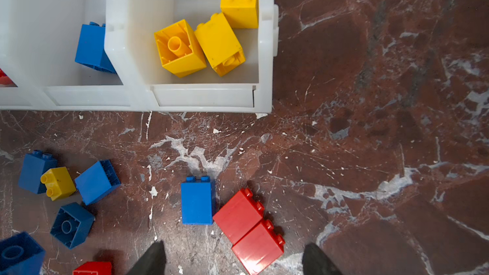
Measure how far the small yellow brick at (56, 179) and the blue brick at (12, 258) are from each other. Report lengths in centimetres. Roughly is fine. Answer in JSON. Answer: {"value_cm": 8}
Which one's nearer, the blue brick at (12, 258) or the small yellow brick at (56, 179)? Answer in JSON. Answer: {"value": "blue brick"}
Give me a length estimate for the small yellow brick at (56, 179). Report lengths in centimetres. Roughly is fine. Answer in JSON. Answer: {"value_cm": 4}
